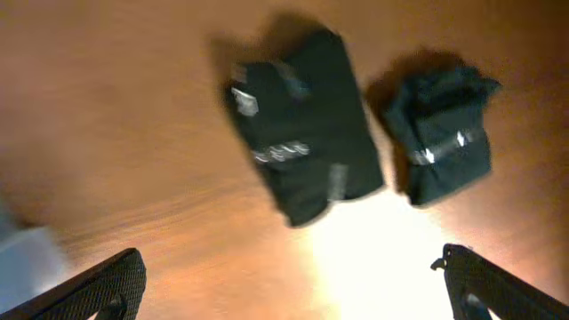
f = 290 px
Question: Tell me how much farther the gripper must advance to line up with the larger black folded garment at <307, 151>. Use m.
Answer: 0.201 m.

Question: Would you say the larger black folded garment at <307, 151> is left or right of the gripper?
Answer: Right.

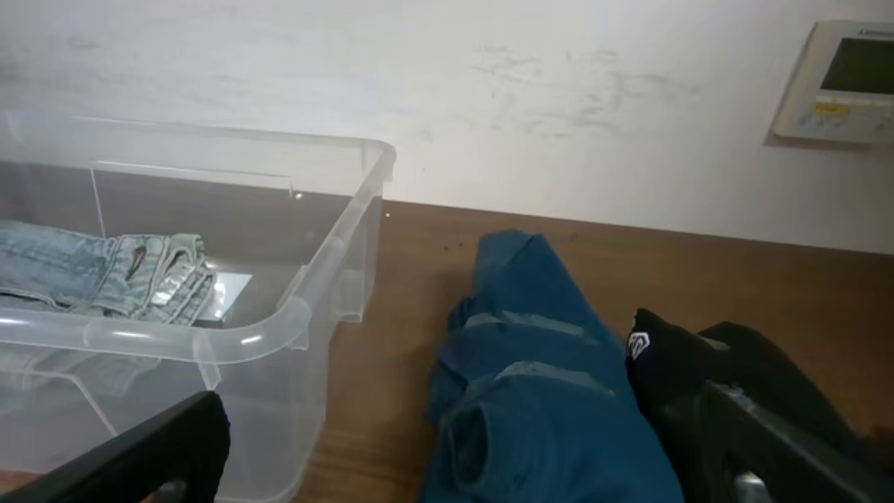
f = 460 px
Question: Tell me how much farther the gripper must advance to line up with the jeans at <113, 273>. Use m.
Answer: 0.229 m.

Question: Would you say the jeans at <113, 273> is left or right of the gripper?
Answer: Left.

